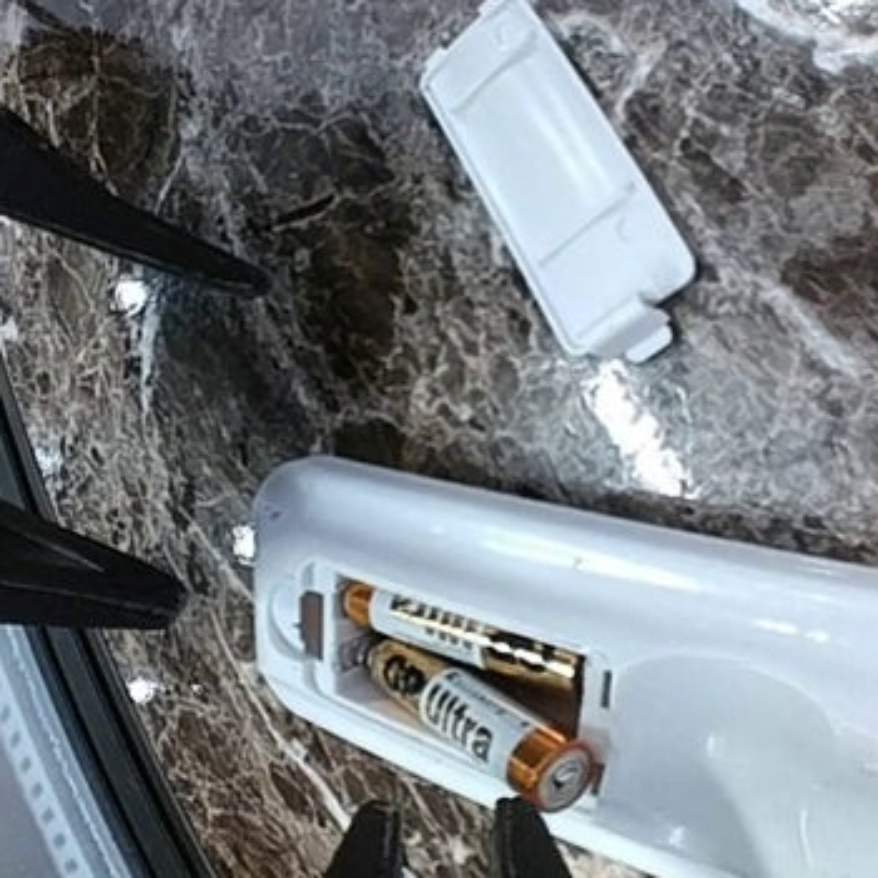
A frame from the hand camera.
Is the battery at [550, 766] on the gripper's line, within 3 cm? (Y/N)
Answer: Y
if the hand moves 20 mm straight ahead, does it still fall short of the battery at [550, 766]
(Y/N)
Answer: N
